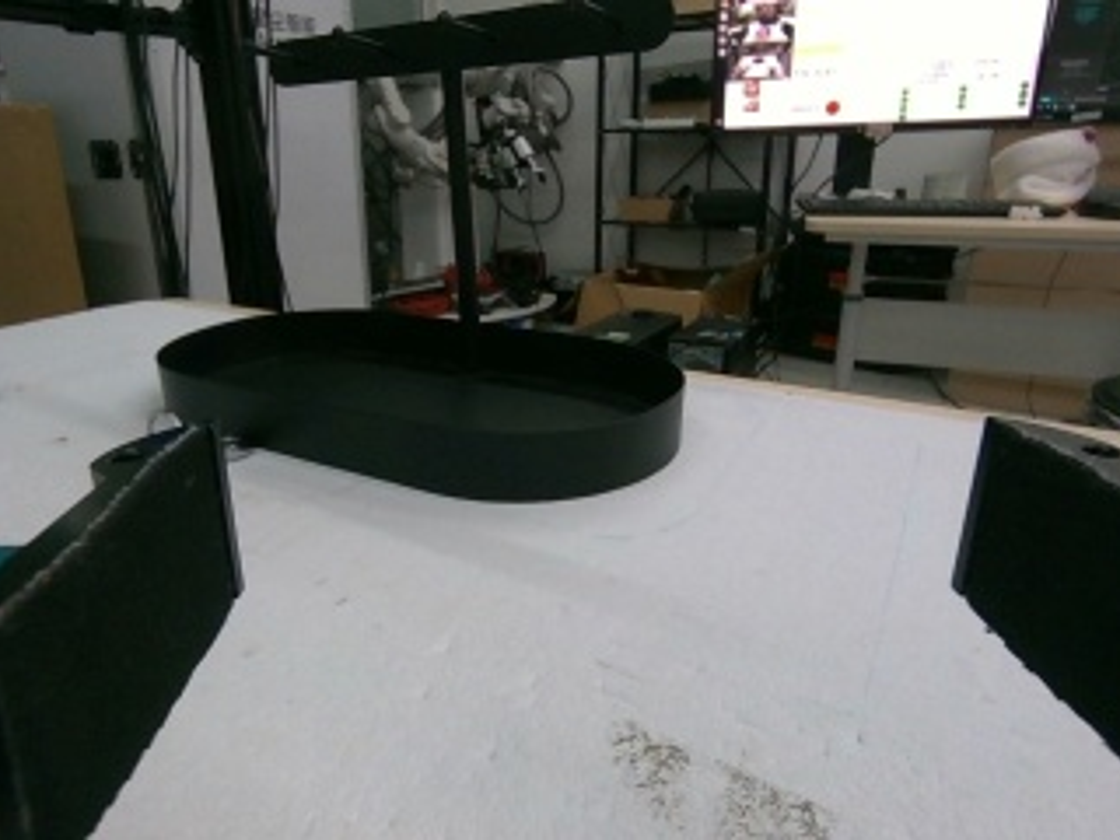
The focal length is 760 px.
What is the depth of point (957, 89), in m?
1.464
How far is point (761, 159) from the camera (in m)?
3.099
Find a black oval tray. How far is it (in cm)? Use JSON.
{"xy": [491, 411], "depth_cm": 40.2}
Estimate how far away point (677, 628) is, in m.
0.223
